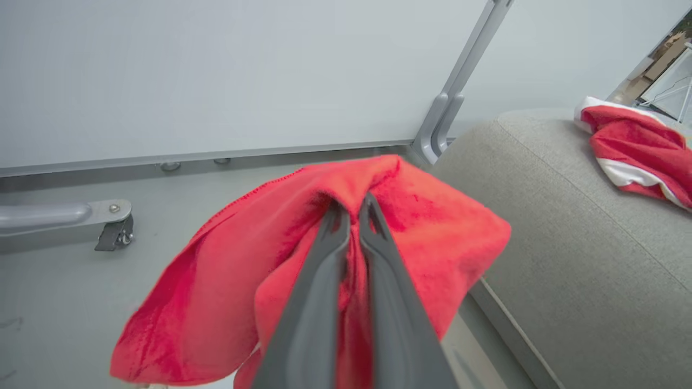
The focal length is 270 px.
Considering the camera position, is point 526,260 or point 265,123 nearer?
point 526,260

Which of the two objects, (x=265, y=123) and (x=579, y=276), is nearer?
(x=579, y=276)

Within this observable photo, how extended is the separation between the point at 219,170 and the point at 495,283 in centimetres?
62.7

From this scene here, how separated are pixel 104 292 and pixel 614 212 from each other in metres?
0.754

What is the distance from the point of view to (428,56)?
606 millimetres

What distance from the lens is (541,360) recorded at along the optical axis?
0.392 m

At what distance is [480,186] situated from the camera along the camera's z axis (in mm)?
448

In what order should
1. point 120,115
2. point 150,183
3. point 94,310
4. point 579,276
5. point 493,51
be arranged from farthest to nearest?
point 493,51, point 150,183, point 120,115, point 94,310, point 579,276

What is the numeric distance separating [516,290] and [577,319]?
0.083 metres

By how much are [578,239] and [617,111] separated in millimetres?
201

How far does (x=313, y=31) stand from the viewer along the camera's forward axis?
463 mm

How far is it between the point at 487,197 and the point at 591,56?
0.846 m

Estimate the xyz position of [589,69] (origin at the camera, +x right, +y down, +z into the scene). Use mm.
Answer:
(871, -417, 906)

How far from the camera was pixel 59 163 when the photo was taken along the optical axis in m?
0.443

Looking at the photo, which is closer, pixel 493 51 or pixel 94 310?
pixel 94 310

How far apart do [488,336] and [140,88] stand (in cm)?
77.6

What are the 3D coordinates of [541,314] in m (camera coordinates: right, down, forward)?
(0.291, 0.192, 0.383)

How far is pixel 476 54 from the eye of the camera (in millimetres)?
664

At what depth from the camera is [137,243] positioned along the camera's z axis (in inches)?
18.47

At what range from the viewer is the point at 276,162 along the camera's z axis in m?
0.709

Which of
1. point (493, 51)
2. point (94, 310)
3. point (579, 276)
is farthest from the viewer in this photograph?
point (493, 51)

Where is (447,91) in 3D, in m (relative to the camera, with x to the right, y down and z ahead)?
(0.279, -0.260, 0.721)

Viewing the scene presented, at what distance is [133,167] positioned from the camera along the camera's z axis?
576 millimetres
